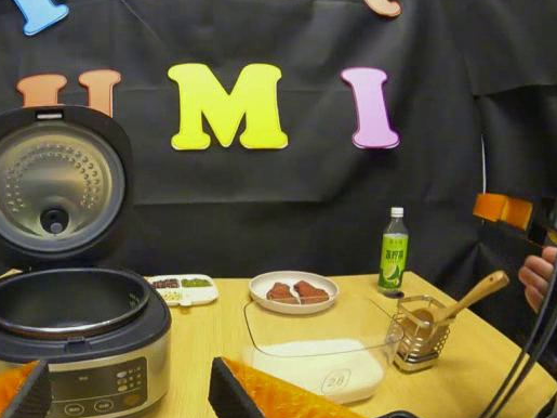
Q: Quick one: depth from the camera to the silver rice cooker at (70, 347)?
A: That's 21.8cm.
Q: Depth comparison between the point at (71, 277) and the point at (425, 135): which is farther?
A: The point at (425, 135).
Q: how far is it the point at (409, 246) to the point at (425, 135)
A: ~38.2cm
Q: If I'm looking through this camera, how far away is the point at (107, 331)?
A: Depth: 25.4cm.
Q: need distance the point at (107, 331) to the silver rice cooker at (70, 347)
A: I'd say 3.9cm.
